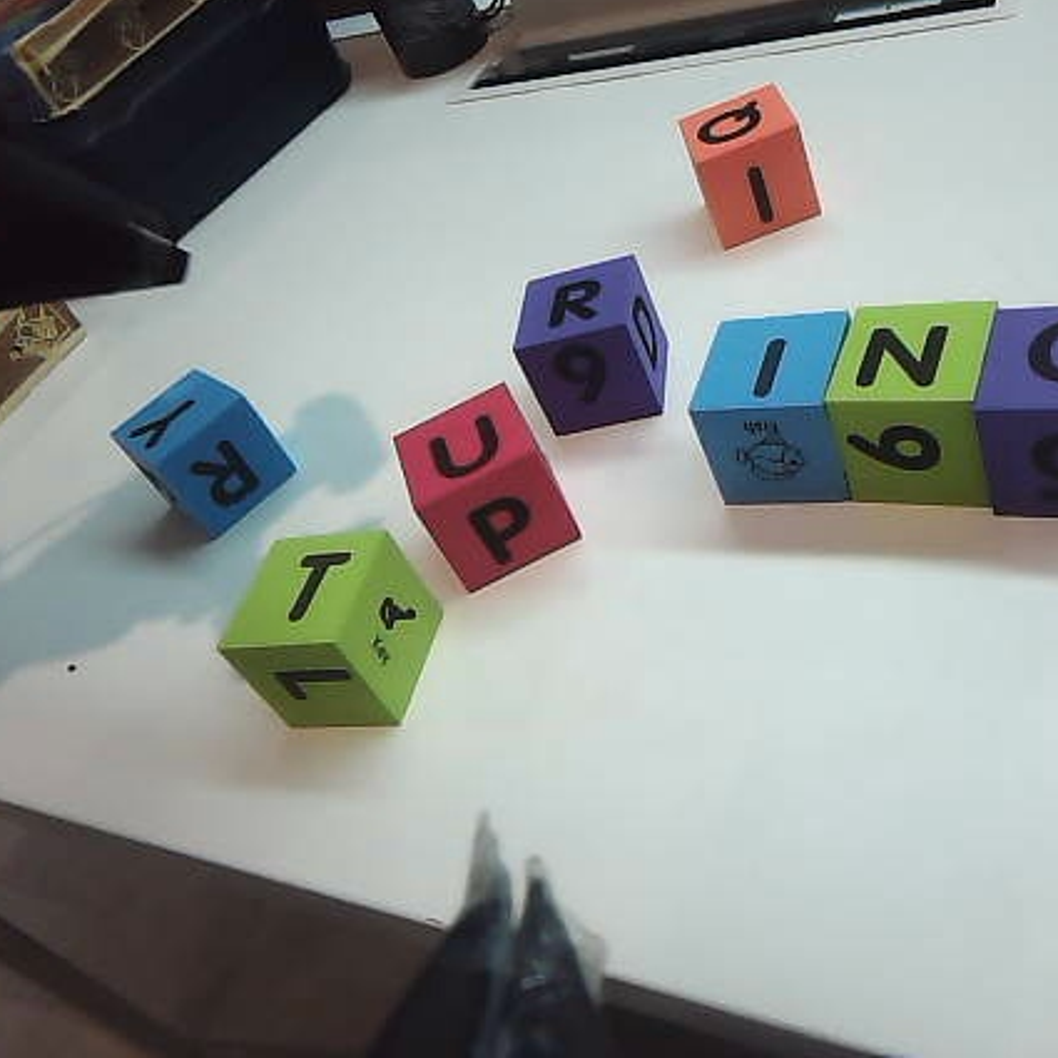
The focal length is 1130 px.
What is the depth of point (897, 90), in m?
0.62
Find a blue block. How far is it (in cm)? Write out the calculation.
Location: (758, 409)
Opposite edges: (769, 317), (769, 501)
Size in the image = 501 - 317 = 184 px
True size ~ 7.0 cm
Depth = focal length * true size / size in the image = 1130 * 7.0 / 184 = 43.0 cm
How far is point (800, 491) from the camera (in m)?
0.42
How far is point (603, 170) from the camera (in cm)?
67.2
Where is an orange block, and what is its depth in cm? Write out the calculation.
Location: (745, 143)
Opposite edges: (728, 99), (776, 228)
Size in the image = sqrt((776 - 728)**2 + (228 - 99)**2) = 138 px
True size ~ 6.9 cm
Depth = focal length * true size / size in the image = 1130 * 6.9 / 138 = 56.5 cm
